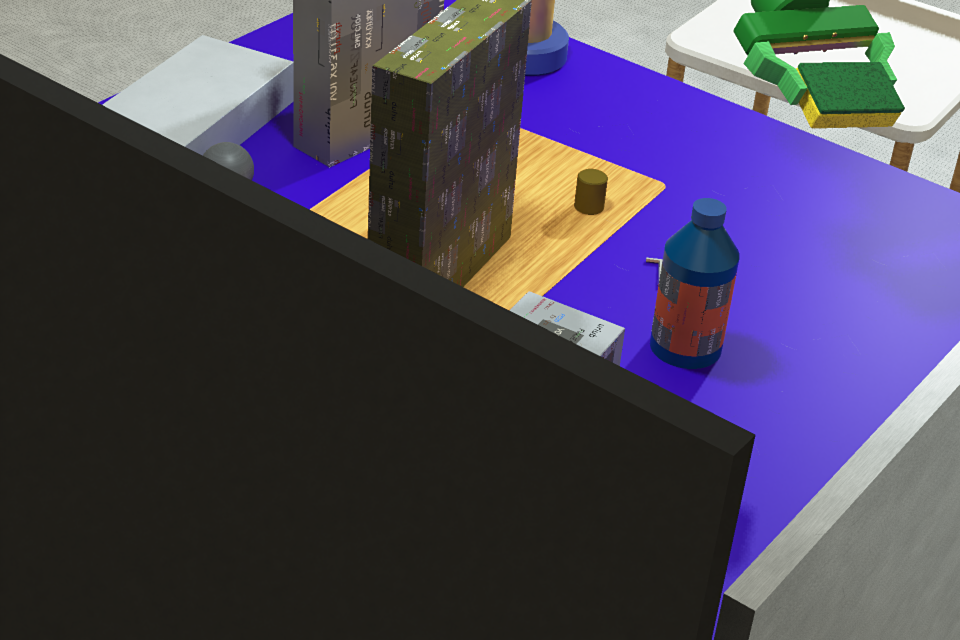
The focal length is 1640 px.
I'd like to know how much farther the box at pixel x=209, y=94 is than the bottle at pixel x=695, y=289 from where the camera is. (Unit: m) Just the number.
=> 0.31
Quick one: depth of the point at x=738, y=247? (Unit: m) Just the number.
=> 1.70
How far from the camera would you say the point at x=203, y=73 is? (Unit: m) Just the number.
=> 1.82
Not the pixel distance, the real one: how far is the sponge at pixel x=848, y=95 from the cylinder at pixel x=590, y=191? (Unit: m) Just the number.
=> 0.31
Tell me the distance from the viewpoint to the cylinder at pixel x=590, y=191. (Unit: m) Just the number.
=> 1.71
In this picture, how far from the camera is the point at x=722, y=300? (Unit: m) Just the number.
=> 1.49
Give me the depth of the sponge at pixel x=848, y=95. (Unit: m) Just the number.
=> 1.51
